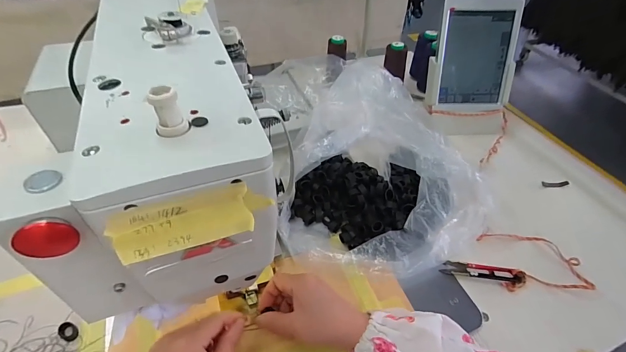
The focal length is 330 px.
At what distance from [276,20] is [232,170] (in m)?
0.939

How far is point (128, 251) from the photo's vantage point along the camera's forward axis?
0.689 feet

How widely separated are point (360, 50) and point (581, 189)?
726mm

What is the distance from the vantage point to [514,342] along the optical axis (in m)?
0.369

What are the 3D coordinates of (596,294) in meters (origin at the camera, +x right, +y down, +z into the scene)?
(0.363, 0.152, 0.391)

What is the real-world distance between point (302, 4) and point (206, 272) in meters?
0.936

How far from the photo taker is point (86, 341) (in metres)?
0.372

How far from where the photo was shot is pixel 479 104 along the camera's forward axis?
2.084 feet

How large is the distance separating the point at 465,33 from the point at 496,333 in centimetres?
49.0

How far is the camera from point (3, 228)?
19.0cm

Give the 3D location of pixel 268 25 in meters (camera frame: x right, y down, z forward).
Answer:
(-0.134, -0.462, 1.026)

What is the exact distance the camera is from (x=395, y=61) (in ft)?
2.417

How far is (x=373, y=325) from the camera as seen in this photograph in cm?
31.3

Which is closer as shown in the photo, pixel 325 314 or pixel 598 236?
pixel 325 314

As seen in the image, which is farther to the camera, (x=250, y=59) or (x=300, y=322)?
(x=250, y=59)

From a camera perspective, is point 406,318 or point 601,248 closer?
point 406,318

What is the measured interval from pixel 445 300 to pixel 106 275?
36.0 centimetres

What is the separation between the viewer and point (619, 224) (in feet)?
1.654

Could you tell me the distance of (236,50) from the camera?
0.422m

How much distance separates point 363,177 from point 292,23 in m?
0.714

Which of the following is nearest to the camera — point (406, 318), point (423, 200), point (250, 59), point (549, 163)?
point (406, 318)

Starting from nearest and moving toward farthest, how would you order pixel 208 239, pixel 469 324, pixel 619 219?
pixel 208 239 < pixel 469 324 < pixel 619 219

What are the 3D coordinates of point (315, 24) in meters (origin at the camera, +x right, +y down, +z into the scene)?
(0.011, -0.468, 1.025)
